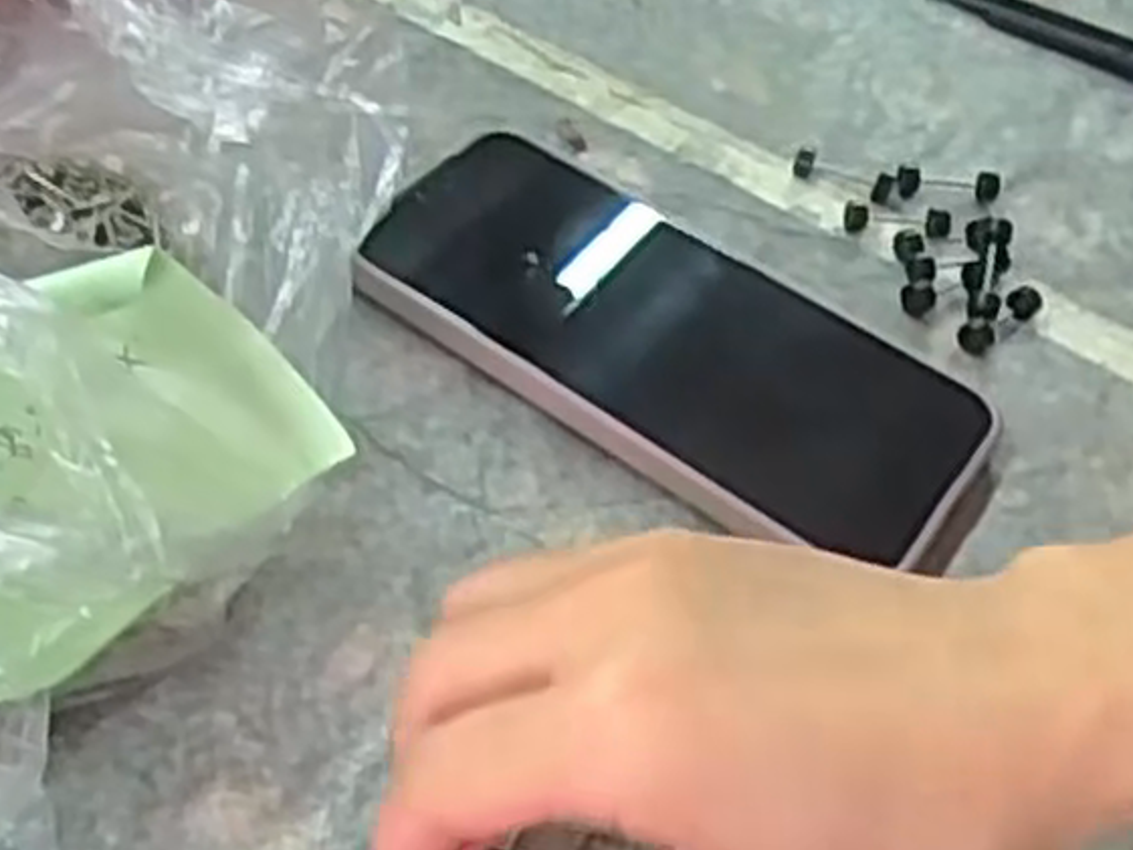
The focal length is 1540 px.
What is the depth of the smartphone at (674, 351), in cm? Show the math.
Opposite edges: (395, 203), (950, 514)
Actual span parallel to the image plane ≈ 16.7 cm
Apparent span = √((950 − 395)² + (514 − 203)²) = 636 px
Depth = focal length × actual span ÷ apparent span = 1540 × 16.7 ÷ 636 = 40.4 cm
